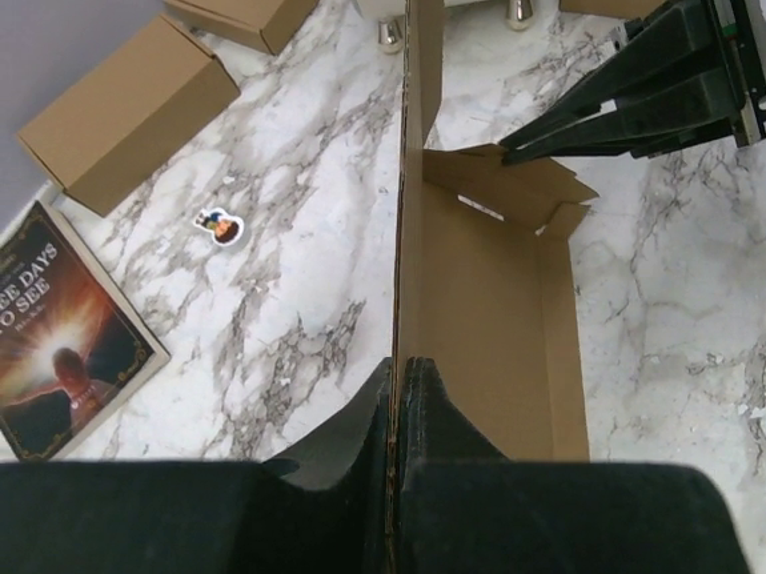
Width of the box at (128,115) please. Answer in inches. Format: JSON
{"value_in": 4.0}
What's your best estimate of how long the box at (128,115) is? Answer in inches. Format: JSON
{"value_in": 7.0}
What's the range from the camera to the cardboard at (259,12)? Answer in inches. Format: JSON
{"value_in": 19.9}
